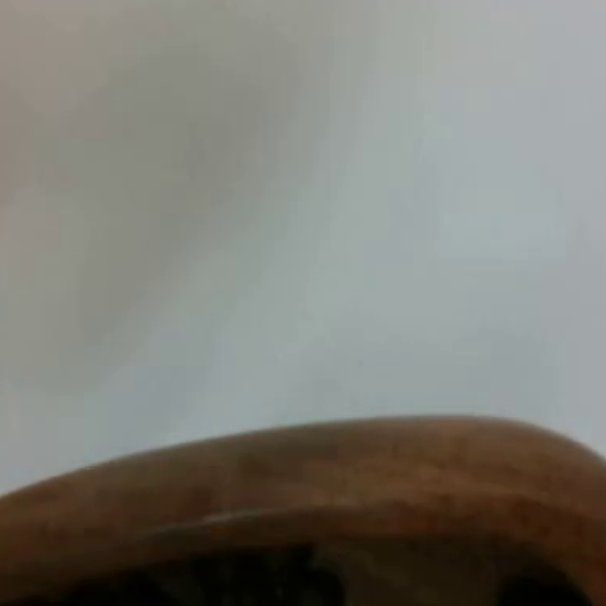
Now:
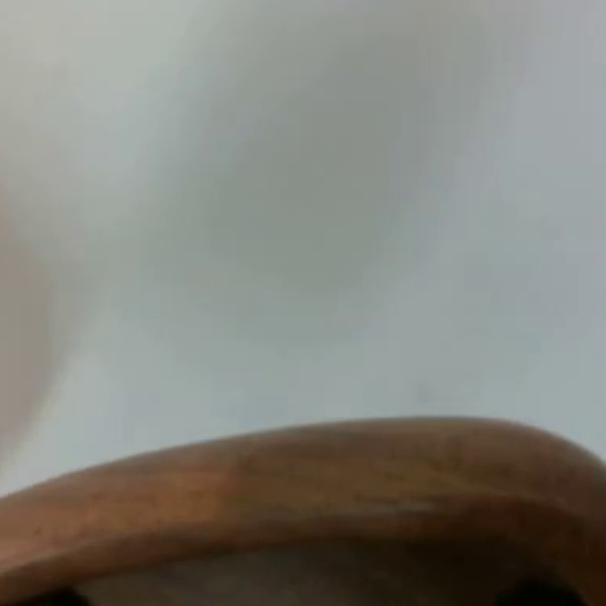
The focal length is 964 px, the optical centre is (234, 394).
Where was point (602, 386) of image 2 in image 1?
[477, 390]
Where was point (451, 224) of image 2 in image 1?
[378, 208]
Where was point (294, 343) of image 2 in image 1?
[216, 303]
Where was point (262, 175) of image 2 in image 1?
[209, 112]
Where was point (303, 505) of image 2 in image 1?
moved
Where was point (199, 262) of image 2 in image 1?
[129, 194]
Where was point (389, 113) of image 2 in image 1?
[340, 79]
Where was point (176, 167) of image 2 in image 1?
[120, 79]
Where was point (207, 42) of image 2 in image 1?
out of view
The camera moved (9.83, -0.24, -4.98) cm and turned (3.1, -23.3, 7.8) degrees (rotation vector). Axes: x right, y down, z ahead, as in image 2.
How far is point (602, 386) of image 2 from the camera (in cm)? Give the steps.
In image 1: (477, 390)
Lens distortion: small
Without the rotation = (477, 390) rotated by (-3.1, 23.3, -7.8) degrees = (971, 376)
Disparity in x = 971 - 602 = 369 px
Pixels from centre = 971 - 234 = 737 px
Depth = (focal length * move right - pixels from centre * move ahead) / disparity = (964 * 9.83 - 737 * (-4.98)) / 369 = (9476.12 - (-3670.26)) / 369 = 13146.38 / 369 = 35.6 cm
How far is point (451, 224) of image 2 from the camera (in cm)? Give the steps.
In image 1: (378, 208)
Lens distortion: small
Without the rotation = (378, 208) rotated by (-3.1, 23.3, -7.8) degrees = (797, 188)
Disparity in x = 797 - 451 = 346 px
Pixels from centre = 797 - 234 = 563 px
Depth = (focal length * move right - pixels from centre * move ahead) / disparity = (964 * 9.83 - 563 * (-4.98)) / 346 = (9476.12 - (-2803.74)) / 346 = 12279.86 / 346 = 35.5 cm
